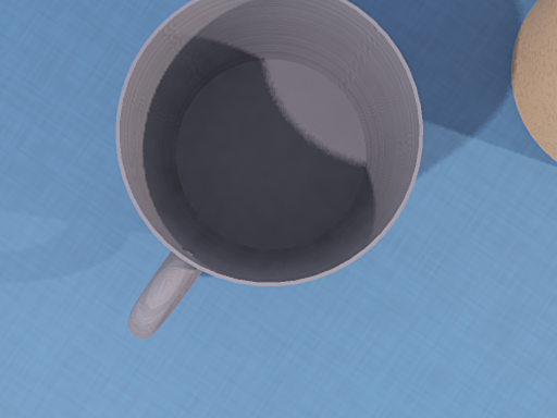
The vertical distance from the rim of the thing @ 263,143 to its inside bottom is 3.1 in.
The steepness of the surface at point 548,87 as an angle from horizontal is 89 degrees.
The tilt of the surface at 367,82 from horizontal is 84 degrees.
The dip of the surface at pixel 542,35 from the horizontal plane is 89 degrees.
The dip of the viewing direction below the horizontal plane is 89 degrees.
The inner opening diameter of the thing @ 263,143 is 3.6 in.
